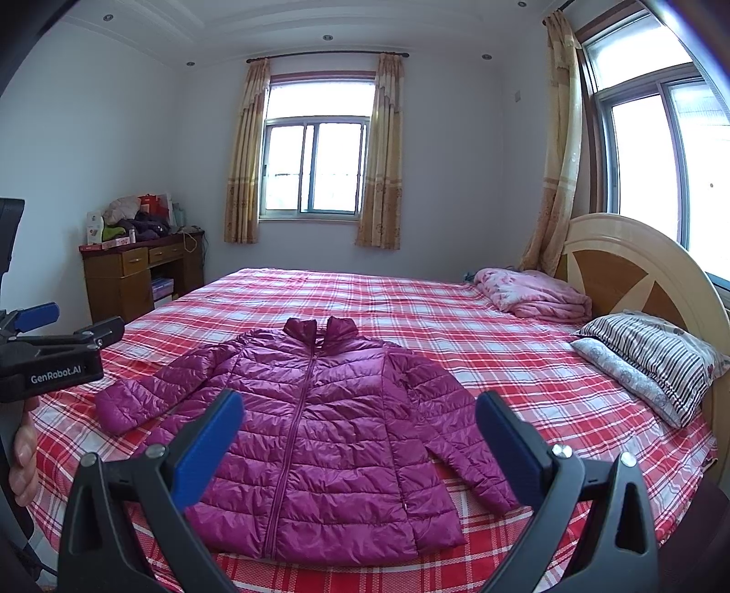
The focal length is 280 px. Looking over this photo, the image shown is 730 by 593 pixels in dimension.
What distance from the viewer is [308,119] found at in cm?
209.5

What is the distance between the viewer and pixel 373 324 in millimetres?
866

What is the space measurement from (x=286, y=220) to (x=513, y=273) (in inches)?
74.02

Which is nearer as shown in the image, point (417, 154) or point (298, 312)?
point (298, 312)

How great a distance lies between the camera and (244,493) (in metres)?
0.267

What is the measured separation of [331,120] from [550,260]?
2.111 m

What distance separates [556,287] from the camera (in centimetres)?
110.4

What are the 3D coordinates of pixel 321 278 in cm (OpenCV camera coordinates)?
(-18.0, -17.7, 146.2)

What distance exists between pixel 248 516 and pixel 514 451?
0.300 m

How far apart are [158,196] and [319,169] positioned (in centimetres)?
153.9

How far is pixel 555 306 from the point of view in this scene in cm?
100.3

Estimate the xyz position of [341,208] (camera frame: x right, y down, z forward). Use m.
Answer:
(-0.134, -0.927, 2.370)

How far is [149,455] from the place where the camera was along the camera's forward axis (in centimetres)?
6.2

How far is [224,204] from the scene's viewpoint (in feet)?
7.534

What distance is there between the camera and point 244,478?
0.289 metres

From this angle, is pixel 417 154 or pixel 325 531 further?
pixel 417 154

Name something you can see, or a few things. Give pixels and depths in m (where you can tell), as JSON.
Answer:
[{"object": "folded pink blanket", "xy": [533, 297], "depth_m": 1.035}, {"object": "wooden headboard", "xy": [634, 268]}]

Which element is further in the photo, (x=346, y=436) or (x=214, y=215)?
(x=214, y=215)
